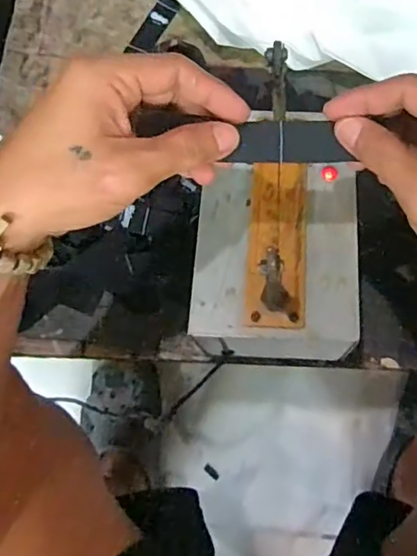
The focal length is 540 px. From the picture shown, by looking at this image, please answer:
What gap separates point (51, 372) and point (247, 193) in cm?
53.8

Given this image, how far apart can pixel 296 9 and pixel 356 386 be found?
0.558 metres

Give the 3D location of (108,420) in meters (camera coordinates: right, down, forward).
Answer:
(-0.136, 0.193, 0.837)

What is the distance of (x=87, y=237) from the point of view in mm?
504

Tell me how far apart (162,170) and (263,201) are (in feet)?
0.438

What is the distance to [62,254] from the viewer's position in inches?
20.00

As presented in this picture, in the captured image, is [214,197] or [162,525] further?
[162,525]

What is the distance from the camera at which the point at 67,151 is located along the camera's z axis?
0.253 meters

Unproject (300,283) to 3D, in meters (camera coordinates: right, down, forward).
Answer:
(0.063, 0.002, 0.369)

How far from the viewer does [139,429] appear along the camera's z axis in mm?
827

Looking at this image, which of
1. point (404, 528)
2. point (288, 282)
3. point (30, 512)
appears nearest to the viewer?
point (288, 282)

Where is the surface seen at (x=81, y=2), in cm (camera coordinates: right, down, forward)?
(-14.1, -30.7, 58.5)

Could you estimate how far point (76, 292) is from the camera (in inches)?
20.30

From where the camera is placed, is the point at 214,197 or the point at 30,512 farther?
the point at 30,512

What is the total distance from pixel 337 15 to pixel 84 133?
37.1 cm

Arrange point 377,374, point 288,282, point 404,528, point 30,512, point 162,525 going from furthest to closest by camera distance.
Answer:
1. point 377,374
2. point 162,525
3. point 404,528
4. point 30,512
5. point 288,282

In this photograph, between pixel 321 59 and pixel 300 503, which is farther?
pixel 300 503

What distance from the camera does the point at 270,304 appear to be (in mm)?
366

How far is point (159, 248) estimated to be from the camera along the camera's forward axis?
506mm

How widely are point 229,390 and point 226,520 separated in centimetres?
17.4

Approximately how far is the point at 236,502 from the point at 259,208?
0.578 metres

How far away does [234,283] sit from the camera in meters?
0.379

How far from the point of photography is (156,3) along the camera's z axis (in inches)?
22.76
